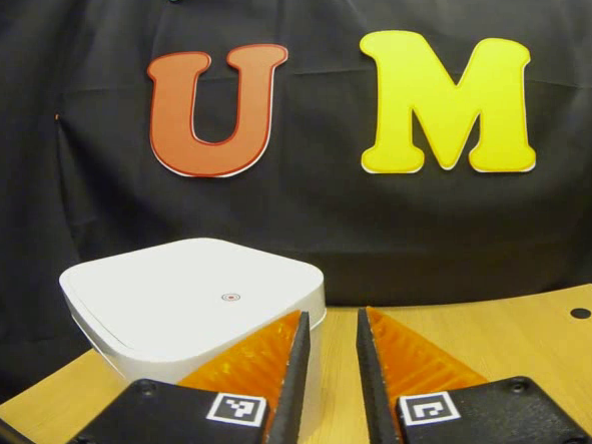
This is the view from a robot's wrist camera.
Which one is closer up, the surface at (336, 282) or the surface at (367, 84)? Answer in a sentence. The surface at (367, 84) sits closer.
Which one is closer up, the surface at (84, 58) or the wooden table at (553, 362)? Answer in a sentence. The wooden table at (553, 362) sits closer.
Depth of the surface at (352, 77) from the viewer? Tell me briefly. Close to 46.3cm.
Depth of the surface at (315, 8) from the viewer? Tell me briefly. Around 44.5cm.
